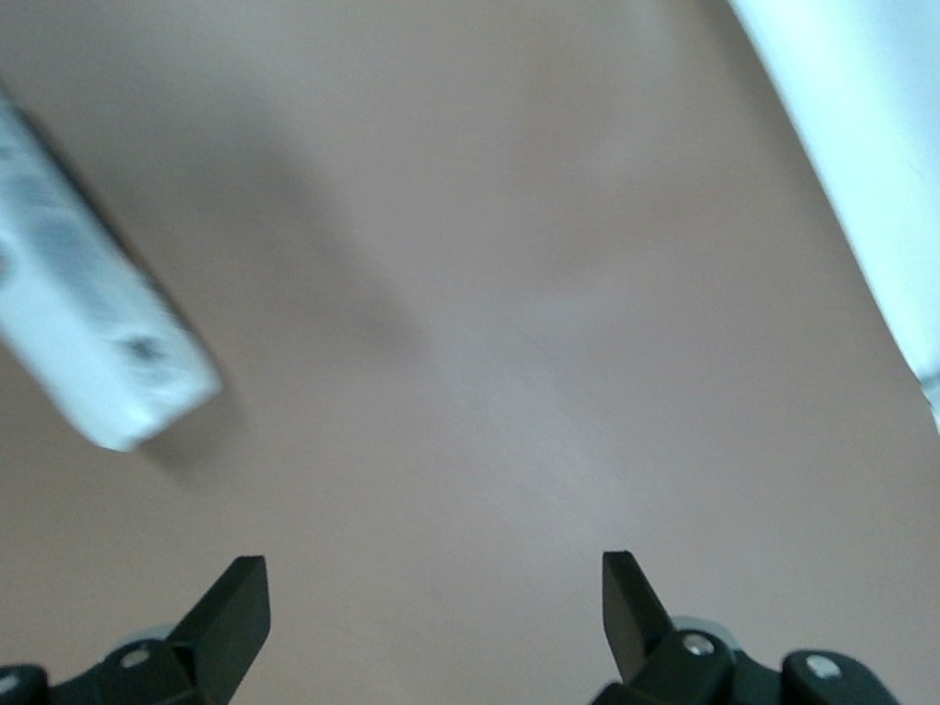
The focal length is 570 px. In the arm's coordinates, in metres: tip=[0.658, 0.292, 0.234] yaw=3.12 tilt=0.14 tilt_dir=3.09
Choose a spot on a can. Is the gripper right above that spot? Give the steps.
Can: pixel (88, 338)
Where the gripper would land: (405, 400)
Gap right in the picture ≈ -0.166 m
Gap up in the picture ≈ 0.054 m
Picture right, in the arm's axes = (cos(yaw), sin(yaw)) = (cos(3.12), sin(3.12)) = (-1.000, 0.022)
Picture up, in the arm's axes = (-sin(yaw), cos(yaw)) = (-0.022, -1.000)
Move = gap right × picture right + gap up × picture up = -0.166 × (-1.000, 0.022) + 0.054 × (-0.022, -1.000) = (0.165, -0.058) m
New position = tip + move = (0.658, 0.292) + (0.165, -0.058) = (0.823, 0.234) m
Distance to move = √(0.165² + (-0.058)²) = 0.175 m
Lined up (within 0.02 m)? 0.175 ≥ 0.02, so no
